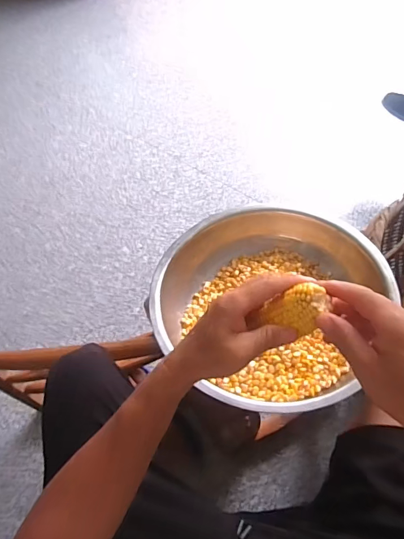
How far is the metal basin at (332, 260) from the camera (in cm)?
66.4
